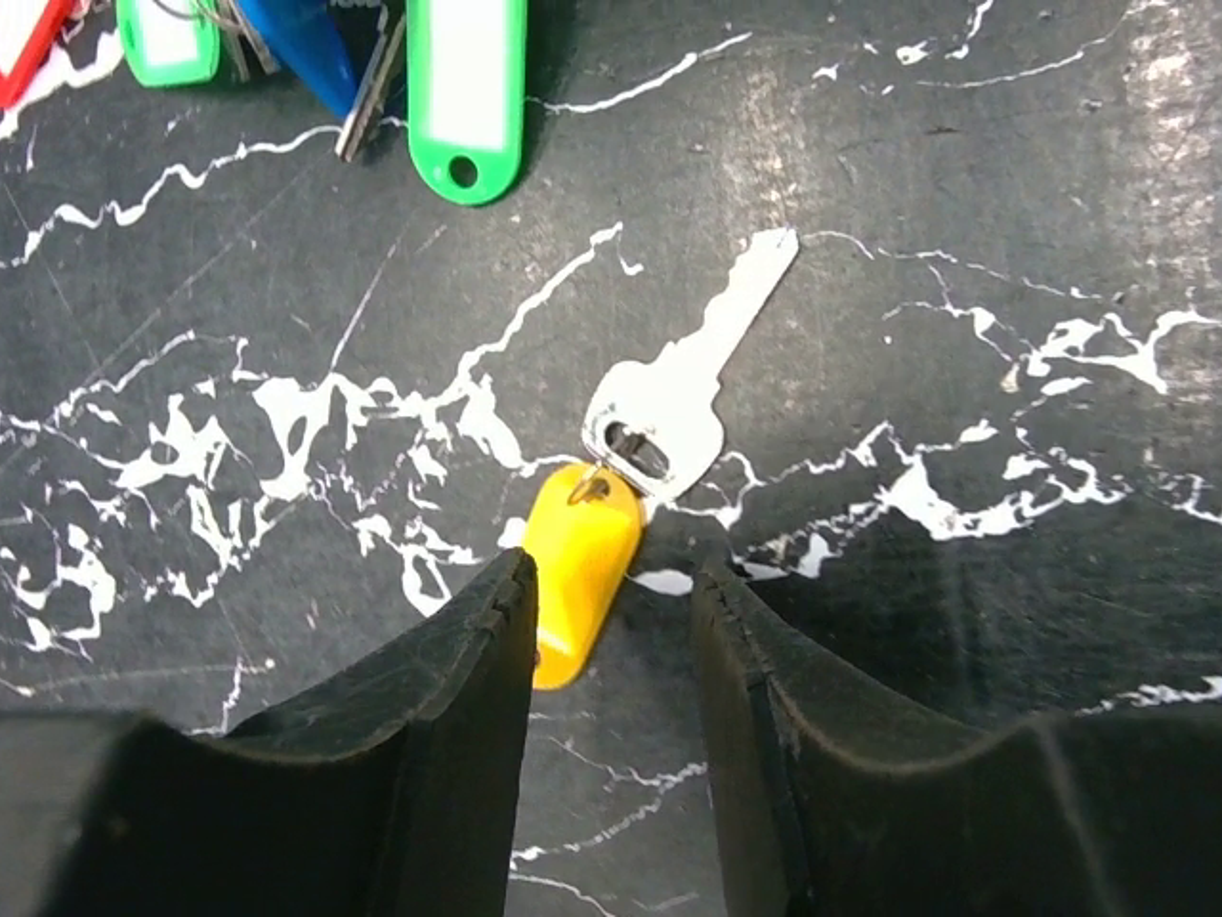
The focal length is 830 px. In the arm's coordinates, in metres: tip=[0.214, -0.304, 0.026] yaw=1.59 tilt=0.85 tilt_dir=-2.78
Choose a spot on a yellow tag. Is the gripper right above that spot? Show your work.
Yellow tag: at (581, 543)
Spot straight below the gripper: (620, 559)
Gap right in the picture ≈ -0.007 m
Gap up in the picture ≈ 0.002 m
Picture right, in the arm's axes = (cos(yaw), sin(yaw)) = (cos(1.59), sin(1.59)) = (-0.019, 1.000)
Picture up, in the arm's axes = (-sin(yaw), cos(yaw)) = (-1.000, -0.019)
Move = gap right × picture right + gap up × picture up = -0.007 × (-0.019, 1.000) + 0.002 × (-1.000, -0.019) = (-0.002, -0.007) m
Target = tip + move = (0.214, -0.304) + (-0.002, -0.007) = (0.212, -0.311) m
Distance to move = √((-0.002)² + (-0.007)²) = 0.007 m
Lined up (within 0.02 m)? 0.007 < 0.02, so yes
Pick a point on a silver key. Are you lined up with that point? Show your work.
Silver key: at (653, 396)
Spot straight below the gripper: (620, 559)
Gap right in the picture ≈ 0.005 m
Gap up in the picture ≈ 0.030 m
Picture right, in the arm's axes = (cos(yaw), sin(yaw)) = (cos(1.59), sin(1.59)) = (-0.019, 1.000)
Picture up, in the arm's axes = (-sin(yaw), cos(yaw)) = (-1.000, -0.019)
Move = gap right × picture right + gap up × picture up = 0.005 × (-0.019, 1.000) + 0.030 × (-1.000, -0.019) = (-0.030, 0.004) m
Target = tip + move = (0.214, -0.304) + (-0.030, 0.004) = (0.184, -0.300) m
Distance to move = √((-0.030)² + 0.004²) = 0.030 m
Lined up (within 0.02 m)? 0.030 ≥ 0.02, so no
